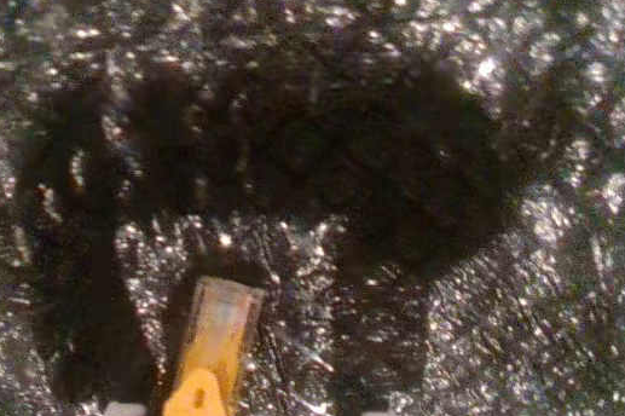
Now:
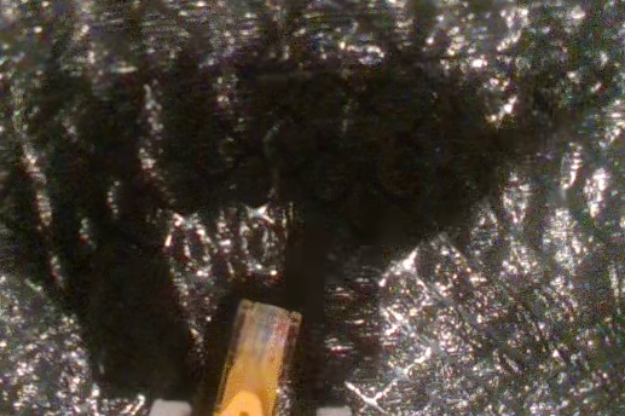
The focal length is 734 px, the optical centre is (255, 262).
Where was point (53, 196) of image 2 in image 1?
[16, 166]
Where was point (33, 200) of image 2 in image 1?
out of view
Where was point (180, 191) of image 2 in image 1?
[146, 163]
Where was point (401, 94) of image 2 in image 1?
[372, 59]
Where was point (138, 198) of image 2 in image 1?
[103, 170]
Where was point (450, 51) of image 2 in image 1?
[420, 12]
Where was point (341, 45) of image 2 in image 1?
[307, 6]
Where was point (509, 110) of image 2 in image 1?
[485, 76]
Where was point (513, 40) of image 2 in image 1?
[486, 1]
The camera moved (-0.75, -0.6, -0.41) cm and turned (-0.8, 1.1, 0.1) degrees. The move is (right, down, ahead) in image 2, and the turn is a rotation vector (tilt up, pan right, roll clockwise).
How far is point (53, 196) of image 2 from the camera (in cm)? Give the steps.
In image 1: (16, 166)
Lens distortion: small
Corrected for the turn = (16, 166) rotated by (0.8, -1.1, -0.1) degrees = (0, 155)
Disparity in x = 0 − 53 = -53 px
Pixels from centre = 0 − 255 = -255 px
Depth = (focal length × move right − pixels from centre × move ahead) / disparity = (734 × (-0.75) − (-255) × (-0.41)) / (-53) = (-550.5 − 104.55) / (-53) = -655.05 / (-53) = 12.4 cm
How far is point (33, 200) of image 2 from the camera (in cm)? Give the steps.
In image 1: out of view, so can't triangulate
Estimated depth ≈ 12.4 cm
